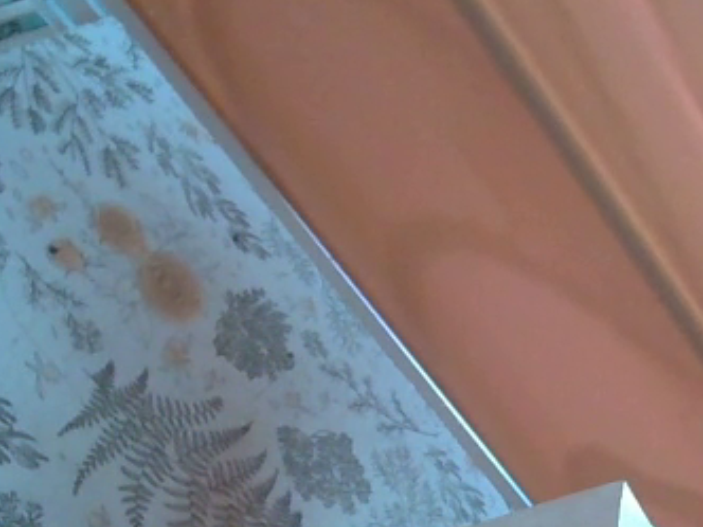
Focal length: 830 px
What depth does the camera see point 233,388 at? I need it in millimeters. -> Estimated at 478 mm.
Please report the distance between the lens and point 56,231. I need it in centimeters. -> It's about 45 cm away.
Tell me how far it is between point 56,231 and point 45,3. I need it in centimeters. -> Straight line: 17 cm.
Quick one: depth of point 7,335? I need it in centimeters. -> I'd say 40 cm.
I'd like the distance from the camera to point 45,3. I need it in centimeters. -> About 55 cm.
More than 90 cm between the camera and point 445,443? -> No.
